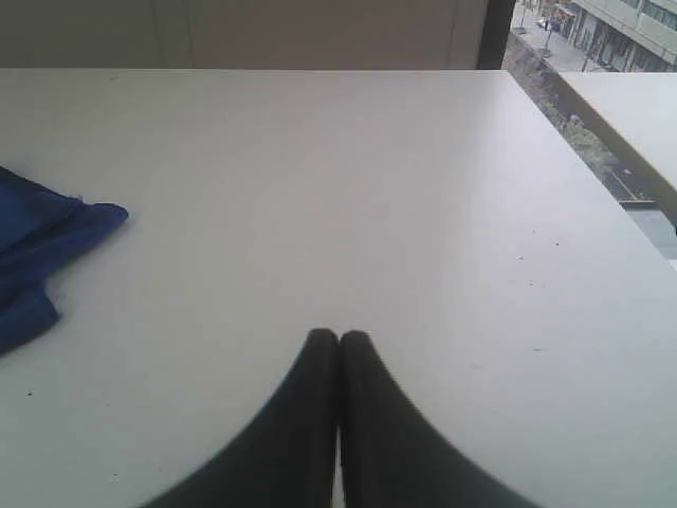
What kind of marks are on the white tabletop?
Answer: Small dark specks.
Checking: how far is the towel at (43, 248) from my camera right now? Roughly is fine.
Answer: 36 cm
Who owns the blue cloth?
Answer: The photo can't show that.
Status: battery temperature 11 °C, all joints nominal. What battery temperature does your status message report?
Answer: 11 °C.
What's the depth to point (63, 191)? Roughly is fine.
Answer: 45 cm
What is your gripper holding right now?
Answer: Nothing visible.
